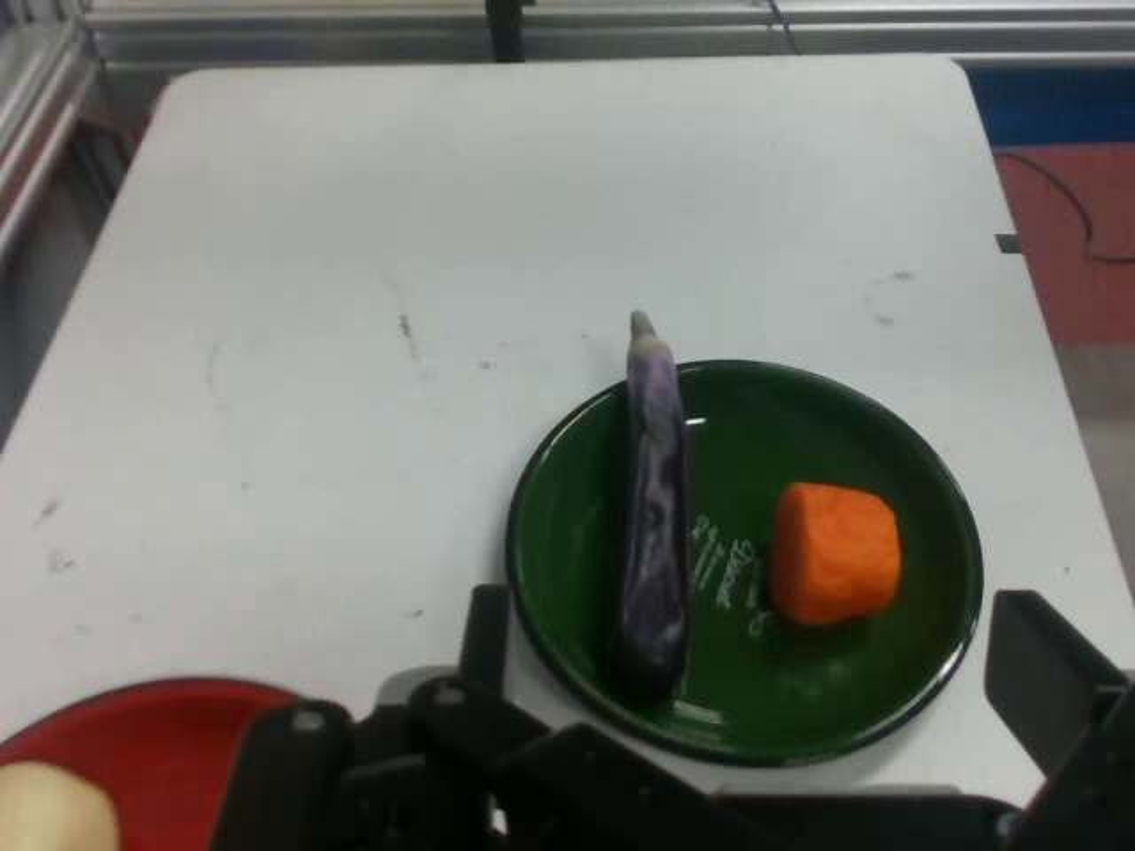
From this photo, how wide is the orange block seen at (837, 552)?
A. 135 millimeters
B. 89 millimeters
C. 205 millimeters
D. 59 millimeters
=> D
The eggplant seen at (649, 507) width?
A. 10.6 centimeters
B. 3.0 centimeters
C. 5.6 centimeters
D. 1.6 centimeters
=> B
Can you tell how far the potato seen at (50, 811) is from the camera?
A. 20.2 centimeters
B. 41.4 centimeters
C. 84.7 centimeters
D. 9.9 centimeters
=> B
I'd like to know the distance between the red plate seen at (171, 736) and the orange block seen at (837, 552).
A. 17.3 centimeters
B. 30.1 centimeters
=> B
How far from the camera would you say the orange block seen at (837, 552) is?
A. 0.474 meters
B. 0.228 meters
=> A
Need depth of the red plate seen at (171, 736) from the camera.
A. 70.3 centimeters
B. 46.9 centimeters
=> B
